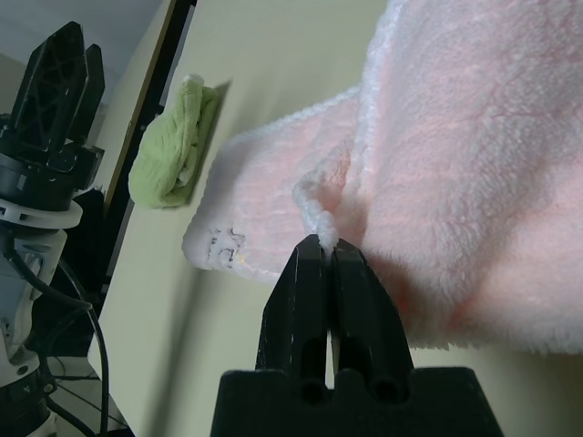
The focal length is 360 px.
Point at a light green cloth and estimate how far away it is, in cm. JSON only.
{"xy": [173, 145], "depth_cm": 41.6}
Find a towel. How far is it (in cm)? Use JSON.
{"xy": [442, 164], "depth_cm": 11.4}
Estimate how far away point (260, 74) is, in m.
0.369
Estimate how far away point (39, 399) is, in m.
0.269
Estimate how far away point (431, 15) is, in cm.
13.4
